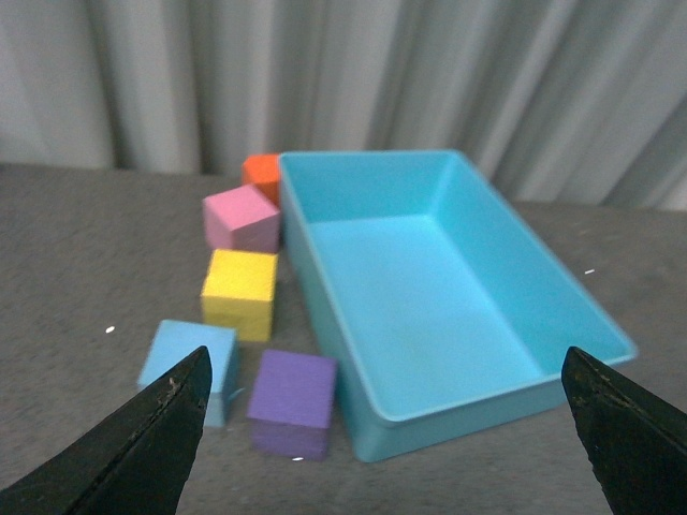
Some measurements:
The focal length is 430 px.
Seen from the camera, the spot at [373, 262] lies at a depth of 524 mm.
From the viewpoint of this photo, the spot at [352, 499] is 325 mm away.
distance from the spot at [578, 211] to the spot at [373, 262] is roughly 418 mm
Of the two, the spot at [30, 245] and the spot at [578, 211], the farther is the spot at [578, 211].
